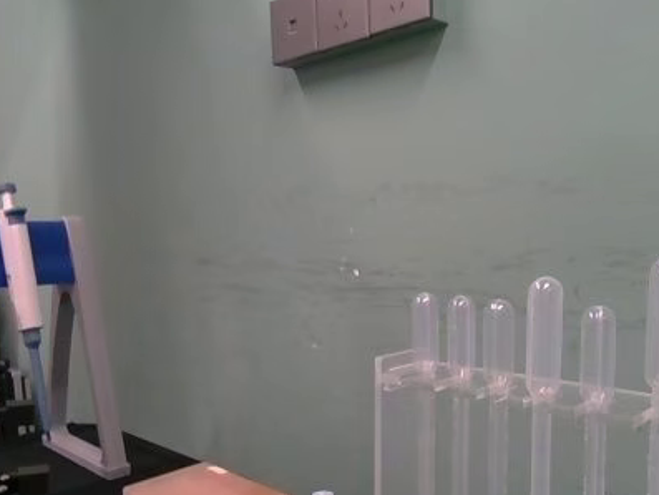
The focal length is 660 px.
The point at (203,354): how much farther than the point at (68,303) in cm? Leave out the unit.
43.6
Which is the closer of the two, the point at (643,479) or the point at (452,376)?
point at (452,376)
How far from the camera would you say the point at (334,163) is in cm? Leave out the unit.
92.1
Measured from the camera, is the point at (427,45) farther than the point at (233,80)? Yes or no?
no
